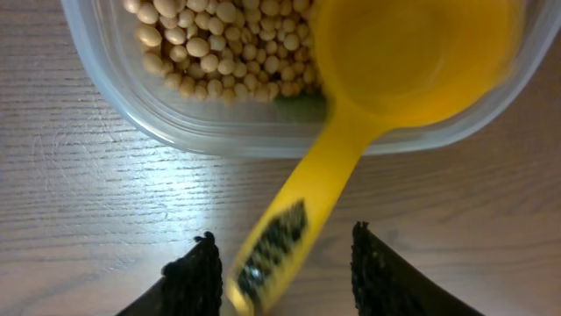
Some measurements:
how much further does the gripper need to advance to be level with the yellow scoop

around 4.4 cm

Say whether the arm needs to shift left or right to align with the yellow scoop.

right

